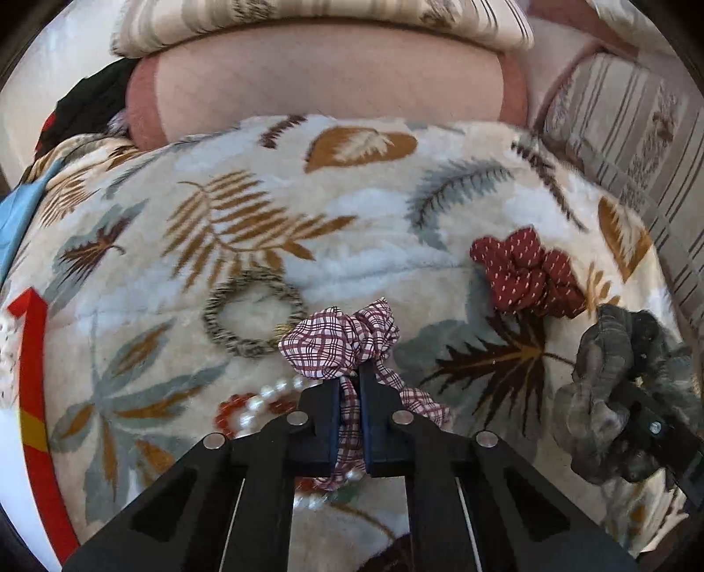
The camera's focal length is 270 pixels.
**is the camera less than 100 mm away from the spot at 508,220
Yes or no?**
No

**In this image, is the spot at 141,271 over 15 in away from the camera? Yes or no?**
No

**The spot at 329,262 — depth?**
18.1 cm

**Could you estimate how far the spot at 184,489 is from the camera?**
4.8 cm

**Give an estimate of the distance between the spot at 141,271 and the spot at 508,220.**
32.6 cm

